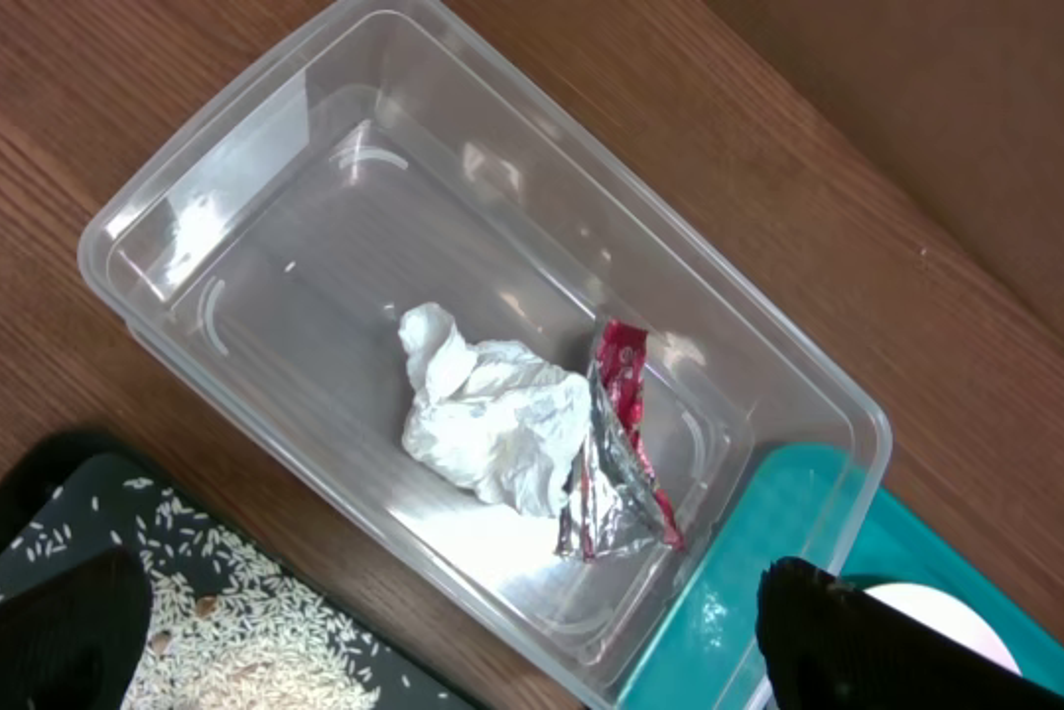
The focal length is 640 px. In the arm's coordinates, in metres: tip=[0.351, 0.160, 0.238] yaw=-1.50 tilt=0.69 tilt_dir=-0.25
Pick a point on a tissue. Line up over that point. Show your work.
Tissue: at (501, 405)
Spot straight below the gripper: (332, 511)
Offset right in the picture ≈ 0.077 m
Offset up in the picture ≈ 0.053 m
Picture right, in the arm's axes = (cos(yaw), sin(yaw)) = (cos(-1.50), sin(-1.50)) = (0.071, -0.997)
Picture up, in the arm's axes = (-sin(yaw), cos(yaw)) = (0.997, 0.071)
Move = offset right · picture right + offset up · picture up = 0.077 · (0.071, -0.997) + 0.053 · (0.997, 0.071) = (0.058, -0.073) m
Goal = tip + move = (0.351, 0.160) + (0.058, -0.073) = (0.409, 0.087) m
Length of the move = √(0.058² + (-0.073)²) = 0.093 m
Lined up before moving (within 0.02 m)? 0.093 ≥ 0.02, so no
